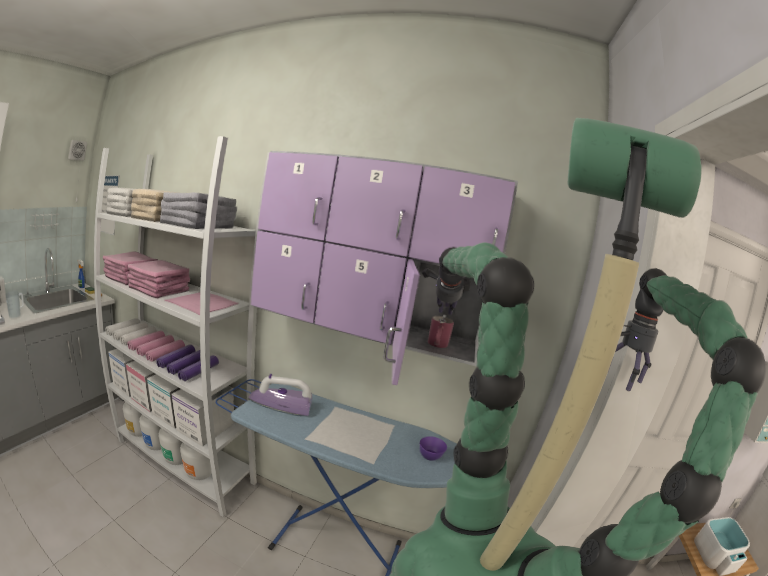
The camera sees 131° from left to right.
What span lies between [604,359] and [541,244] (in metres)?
0.91

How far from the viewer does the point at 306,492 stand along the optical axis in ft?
5.65

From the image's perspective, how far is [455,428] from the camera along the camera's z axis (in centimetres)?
140.3

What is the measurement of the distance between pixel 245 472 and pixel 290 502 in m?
0.33

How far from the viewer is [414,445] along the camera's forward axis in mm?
1246

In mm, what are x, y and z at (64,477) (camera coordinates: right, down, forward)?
(-2009, 1191, 1171)

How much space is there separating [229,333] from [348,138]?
3.809ft

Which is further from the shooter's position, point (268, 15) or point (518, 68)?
point (268, 15)

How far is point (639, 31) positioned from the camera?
0.65 metres

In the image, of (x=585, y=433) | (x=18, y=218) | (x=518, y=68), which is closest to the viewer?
(x=585, y=433)

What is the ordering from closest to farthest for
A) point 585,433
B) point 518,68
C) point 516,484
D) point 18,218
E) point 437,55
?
1. point 585,433
2. point 518,68
3. point 437,55
4. point 516,484
5. point 18,218

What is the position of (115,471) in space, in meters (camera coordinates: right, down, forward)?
(-1.730, 1.182, 1.441)

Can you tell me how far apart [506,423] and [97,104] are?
3349 mm

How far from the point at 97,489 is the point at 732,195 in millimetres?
3707

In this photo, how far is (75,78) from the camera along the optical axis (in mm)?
1442

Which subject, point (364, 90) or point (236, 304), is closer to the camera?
point (364, 90)

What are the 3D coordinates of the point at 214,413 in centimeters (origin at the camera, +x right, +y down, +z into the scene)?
(-86.7, 64.2, 148.7)

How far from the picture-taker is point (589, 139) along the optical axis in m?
0.36

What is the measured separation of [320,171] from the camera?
110.5 centimetres

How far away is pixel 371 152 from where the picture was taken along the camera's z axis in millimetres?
1312

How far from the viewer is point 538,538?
56.7cm

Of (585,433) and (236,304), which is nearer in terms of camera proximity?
(585,433)

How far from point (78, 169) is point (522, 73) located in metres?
3.12
